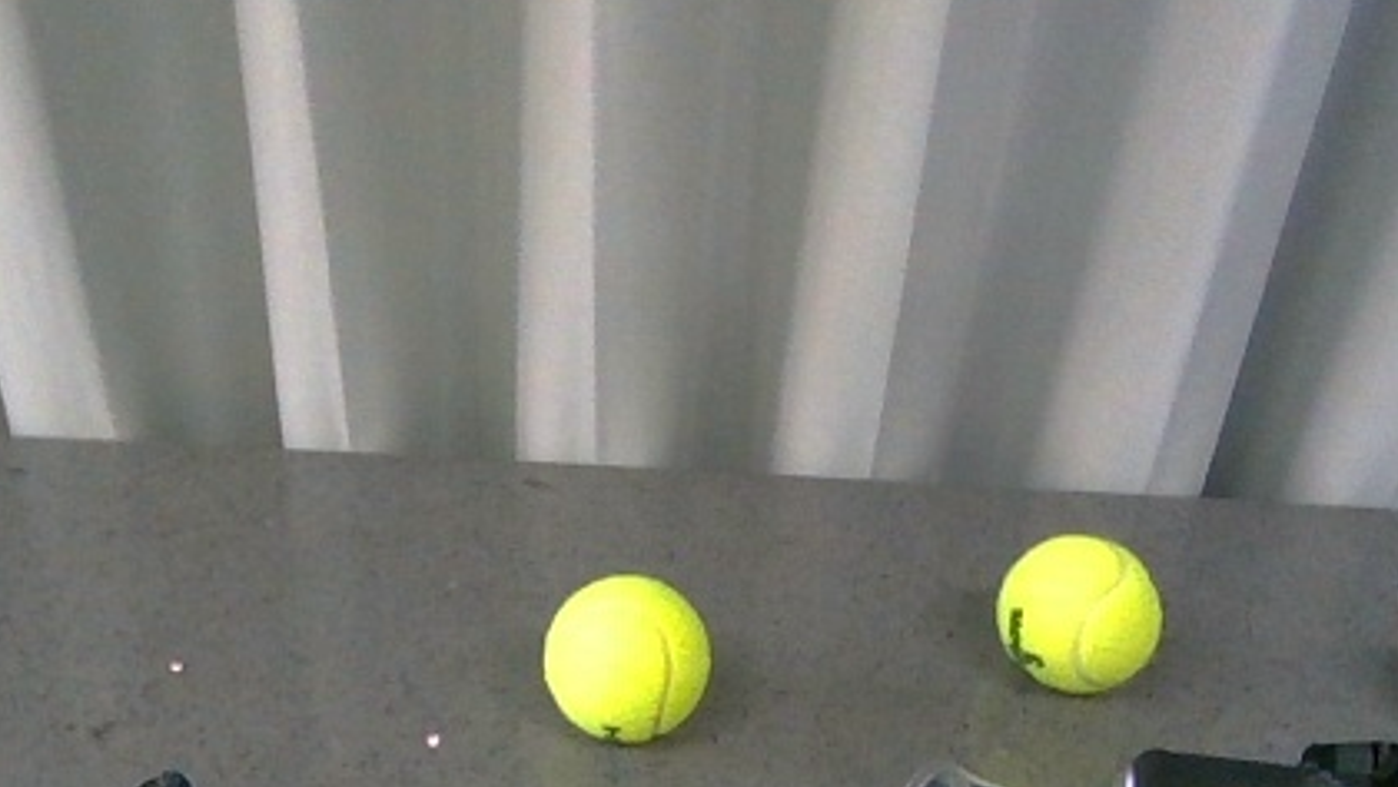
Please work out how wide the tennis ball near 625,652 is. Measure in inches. 2.6 in
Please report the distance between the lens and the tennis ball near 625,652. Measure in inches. 20.6 in
